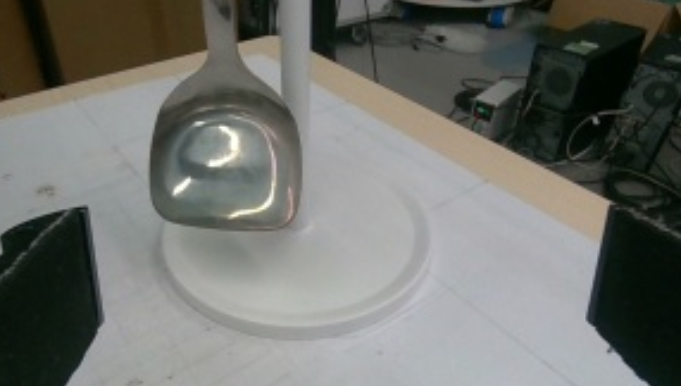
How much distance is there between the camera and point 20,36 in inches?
61.98

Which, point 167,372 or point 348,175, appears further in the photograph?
point 348,175

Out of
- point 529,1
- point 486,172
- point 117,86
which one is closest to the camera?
point 486,172

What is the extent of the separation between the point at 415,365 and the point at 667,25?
2.71 meters

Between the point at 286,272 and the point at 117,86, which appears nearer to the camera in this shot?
the point at 286,272

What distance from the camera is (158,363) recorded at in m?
0.31

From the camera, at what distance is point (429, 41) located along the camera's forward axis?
9.691 ft

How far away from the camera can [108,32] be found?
5.815 ft

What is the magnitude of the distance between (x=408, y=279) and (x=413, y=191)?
12.1 cm

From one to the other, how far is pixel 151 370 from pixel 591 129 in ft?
6.03

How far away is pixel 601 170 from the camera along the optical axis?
184.2 cm

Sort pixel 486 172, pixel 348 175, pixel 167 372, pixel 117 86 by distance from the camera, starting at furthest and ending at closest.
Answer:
pixel 117 86 → pixel 486 172 → pixel 348 175 → pixel 167 372

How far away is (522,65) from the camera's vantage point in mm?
2692

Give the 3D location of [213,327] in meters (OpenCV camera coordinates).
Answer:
(-0.084, 0.088, 0.330)

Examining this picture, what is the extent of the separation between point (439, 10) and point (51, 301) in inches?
141.40

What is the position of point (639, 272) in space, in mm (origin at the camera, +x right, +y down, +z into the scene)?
(45, 12, 83)

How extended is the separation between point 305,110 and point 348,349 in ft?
0.51

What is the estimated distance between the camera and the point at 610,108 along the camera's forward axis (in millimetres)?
1919

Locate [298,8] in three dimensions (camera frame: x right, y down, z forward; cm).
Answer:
(-2.5, -10.8, 30.3)

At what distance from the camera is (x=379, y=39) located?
9.817ft

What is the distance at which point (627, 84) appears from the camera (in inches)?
75.79

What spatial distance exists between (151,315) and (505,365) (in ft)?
0.75

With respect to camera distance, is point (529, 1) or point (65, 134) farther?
point (529, 1)
